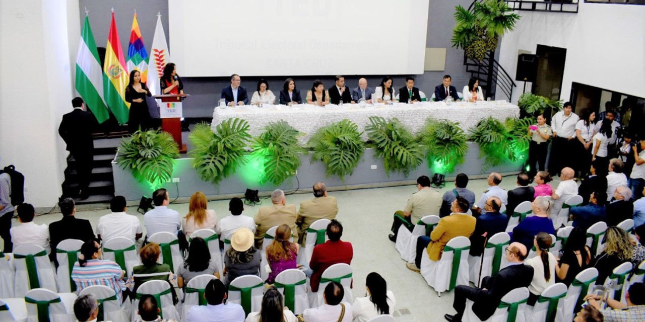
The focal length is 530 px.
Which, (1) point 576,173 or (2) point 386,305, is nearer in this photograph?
(2) point 386,305

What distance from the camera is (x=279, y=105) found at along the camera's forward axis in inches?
372

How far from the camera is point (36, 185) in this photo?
802cm

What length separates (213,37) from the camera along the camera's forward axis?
37.3 feet

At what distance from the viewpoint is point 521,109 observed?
1063cm

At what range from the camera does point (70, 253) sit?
5.37 meters

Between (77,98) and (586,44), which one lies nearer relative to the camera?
(77,98)

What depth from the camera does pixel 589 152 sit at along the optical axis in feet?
31.9

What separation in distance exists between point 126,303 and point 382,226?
395cm

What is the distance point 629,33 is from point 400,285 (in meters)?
7.43

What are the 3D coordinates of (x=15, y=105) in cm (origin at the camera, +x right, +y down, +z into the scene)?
(-445, -80, 770)

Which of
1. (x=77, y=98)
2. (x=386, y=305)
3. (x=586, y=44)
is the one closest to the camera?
(x=386, y=305)

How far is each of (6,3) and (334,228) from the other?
570 cm

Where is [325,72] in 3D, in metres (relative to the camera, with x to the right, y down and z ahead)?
(0.08, -2.08, 12.45)

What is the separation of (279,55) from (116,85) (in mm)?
3665

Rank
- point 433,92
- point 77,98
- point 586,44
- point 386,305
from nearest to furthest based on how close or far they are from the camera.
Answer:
1. point 386,305
2. point 77,98
3. point 586,44
4. point 433,92

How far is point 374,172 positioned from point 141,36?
5.40 m

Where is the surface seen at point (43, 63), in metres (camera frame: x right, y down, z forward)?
(-4.01, -1.40, 7.64)

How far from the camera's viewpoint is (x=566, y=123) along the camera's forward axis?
31.9ft

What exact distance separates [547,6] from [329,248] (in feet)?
33.2

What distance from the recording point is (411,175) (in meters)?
9.71

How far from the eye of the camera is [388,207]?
28.2 feet

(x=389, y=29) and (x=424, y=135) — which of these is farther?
(x=389, y=29)
